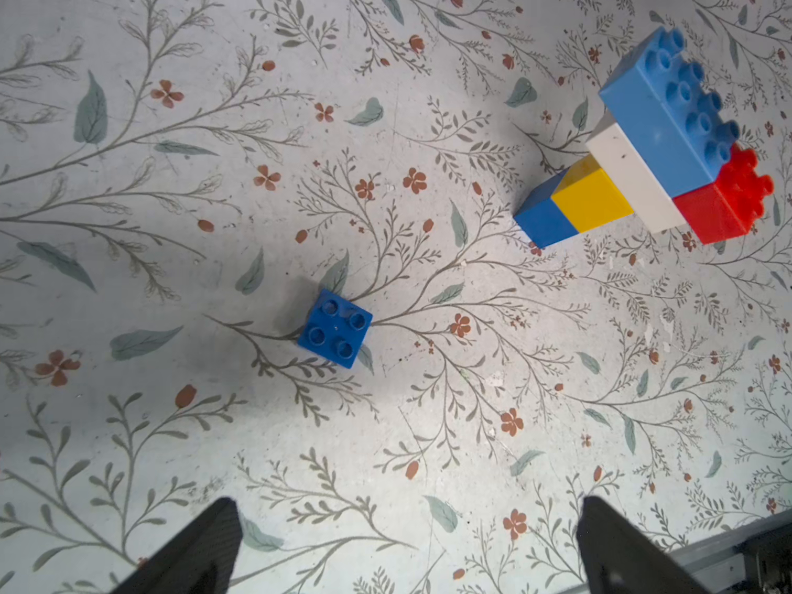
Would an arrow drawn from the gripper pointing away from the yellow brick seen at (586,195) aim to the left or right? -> Left
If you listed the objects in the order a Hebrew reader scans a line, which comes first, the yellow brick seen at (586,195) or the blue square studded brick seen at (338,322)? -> The yellow brick
